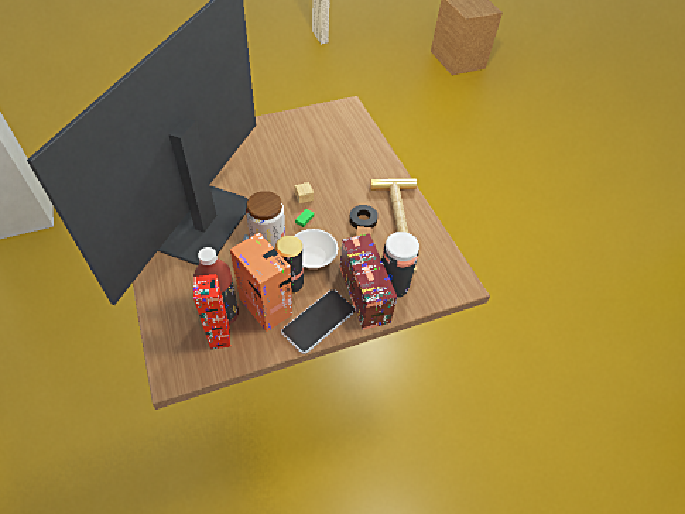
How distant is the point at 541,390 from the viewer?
1.97m

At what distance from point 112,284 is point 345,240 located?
44.9 cm

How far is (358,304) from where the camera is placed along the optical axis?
39.60 inches

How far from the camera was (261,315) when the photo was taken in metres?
0.96

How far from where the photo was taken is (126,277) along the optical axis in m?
0.94

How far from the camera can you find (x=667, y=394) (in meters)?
1.99

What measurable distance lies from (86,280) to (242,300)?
1.45m

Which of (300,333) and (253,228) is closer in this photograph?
(300,333)

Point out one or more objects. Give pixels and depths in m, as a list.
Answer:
- jar (266, 216): 1.035 m
- box (367, 281): 0.964 m
- hammer (396, 198): 1.204 m
- phone (318, 321): 1.010 m

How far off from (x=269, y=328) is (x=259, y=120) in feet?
2.17

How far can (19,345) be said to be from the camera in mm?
1951

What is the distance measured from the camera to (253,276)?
87.2 centimetres

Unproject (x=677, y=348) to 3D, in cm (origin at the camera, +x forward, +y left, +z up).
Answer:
(211.3, -135.6, -37.0)

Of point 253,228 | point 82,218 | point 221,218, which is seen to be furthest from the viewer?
point 221,218

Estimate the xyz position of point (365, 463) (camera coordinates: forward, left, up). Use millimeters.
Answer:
(1761, -75, -719)

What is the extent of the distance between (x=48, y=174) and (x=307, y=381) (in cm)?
140.7

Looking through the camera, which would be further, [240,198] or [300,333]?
[240,198]

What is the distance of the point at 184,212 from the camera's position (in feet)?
3.50
